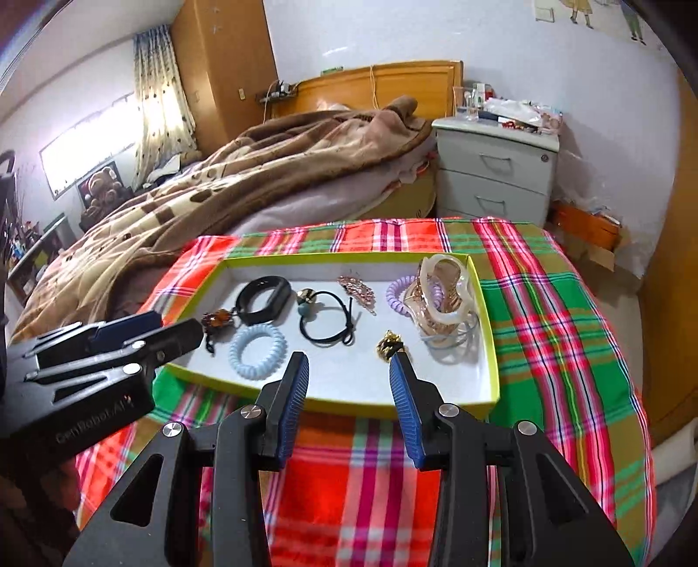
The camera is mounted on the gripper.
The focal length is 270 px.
**Between the spot at (410, 213) and the spot at (233, 123), which is at greater depth?**
spot at (233, 123)

**How long would a straight line from the spot at (477, 286) to the spot at (530, 387) be? Give it in centimetres. No need to be exact.**
9

**how far away is the spot at (292, 282) from the camera in this shot
Give it in centimetres. No need to be exact.**
29

